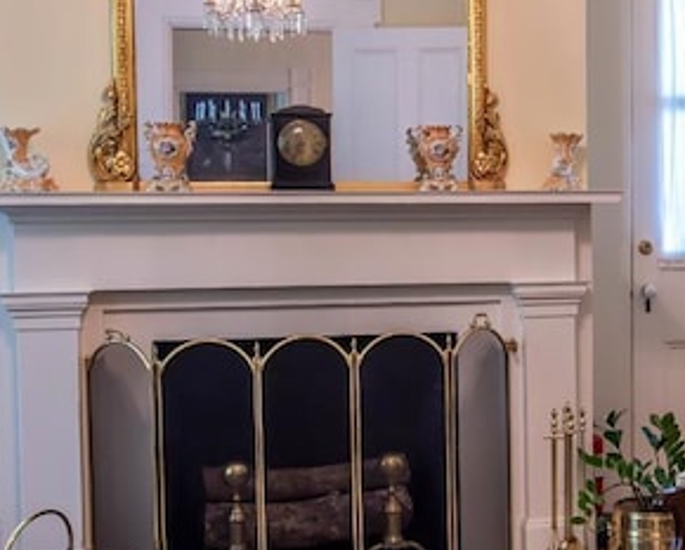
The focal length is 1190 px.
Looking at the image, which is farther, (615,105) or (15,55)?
(615,105)

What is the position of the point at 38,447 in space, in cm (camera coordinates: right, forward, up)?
(-97, 402, -56)

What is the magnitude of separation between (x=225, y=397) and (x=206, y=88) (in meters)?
1.06

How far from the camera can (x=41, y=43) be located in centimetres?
406

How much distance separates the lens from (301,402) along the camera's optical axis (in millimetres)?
4222

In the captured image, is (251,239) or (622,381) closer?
(251,239)

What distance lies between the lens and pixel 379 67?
4.14 m

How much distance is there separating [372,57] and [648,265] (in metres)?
1.57

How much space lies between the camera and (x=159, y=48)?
13.3 feet

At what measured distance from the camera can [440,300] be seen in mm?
4238

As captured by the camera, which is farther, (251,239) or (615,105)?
(615,105)

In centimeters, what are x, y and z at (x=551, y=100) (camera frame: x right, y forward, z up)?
(76, 426, 63)

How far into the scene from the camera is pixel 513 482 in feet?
13.9

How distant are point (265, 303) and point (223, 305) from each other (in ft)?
0.47

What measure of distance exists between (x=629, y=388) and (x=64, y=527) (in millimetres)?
2275

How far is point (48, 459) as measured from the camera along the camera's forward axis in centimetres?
402

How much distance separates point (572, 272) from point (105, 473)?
175 cm

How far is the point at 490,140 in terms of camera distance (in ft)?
13.7

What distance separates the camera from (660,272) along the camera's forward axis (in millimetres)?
4906

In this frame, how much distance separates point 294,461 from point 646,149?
1969mm

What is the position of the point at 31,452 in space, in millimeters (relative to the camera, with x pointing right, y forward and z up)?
(-990, 4019, -572)
